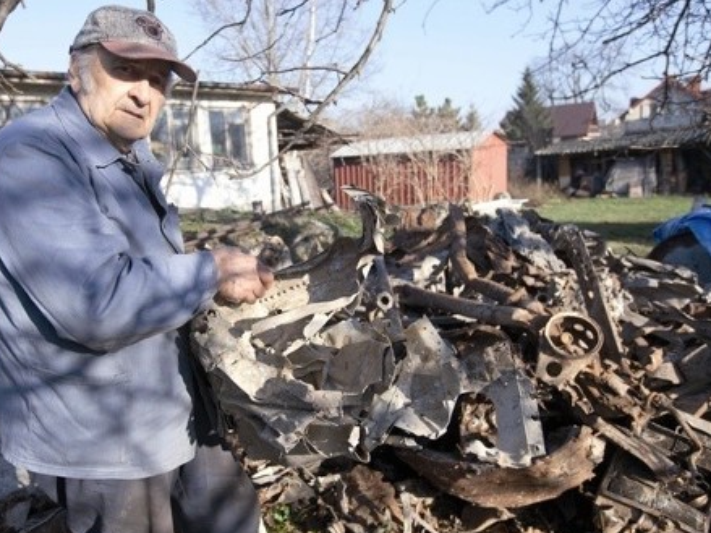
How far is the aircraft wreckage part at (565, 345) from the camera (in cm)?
245.1
